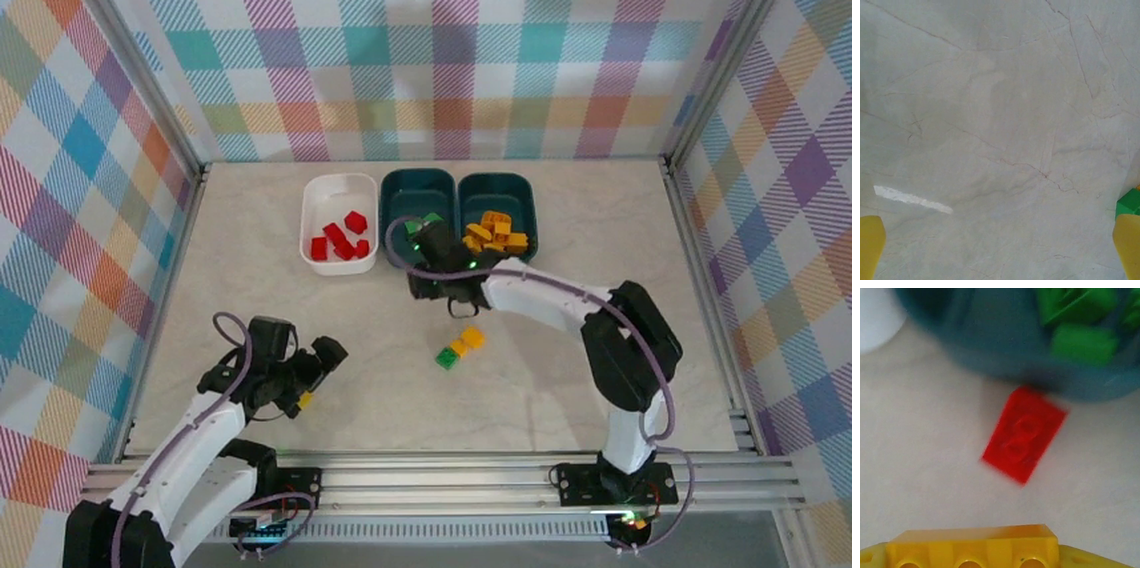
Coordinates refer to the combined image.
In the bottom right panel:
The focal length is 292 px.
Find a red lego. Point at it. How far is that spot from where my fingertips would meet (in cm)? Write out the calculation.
Where the fingertips would meet: at (974, 560), depth ≈ 9.3 cm
Red lego: at (1024, 434), depth ≈ 16.3 cm
Ahead = object depth − fingertip depth = 16.3 − 9.3 = 7.0 cm
Right of the fingertips ≈ 2.9 cm
Down from the fingertips ≈ -4.5 cm
Distance = √(ahead² + right² + down²) = √(7.0² + 2.9² + (-4.5)²) = 8.8 cm
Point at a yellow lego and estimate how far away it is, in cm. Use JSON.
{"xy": [972, 565], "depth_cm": 7.4}
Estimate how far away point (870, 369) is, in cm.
20.9
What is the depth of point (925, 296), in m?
0.168
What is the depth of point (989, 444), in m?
0.166
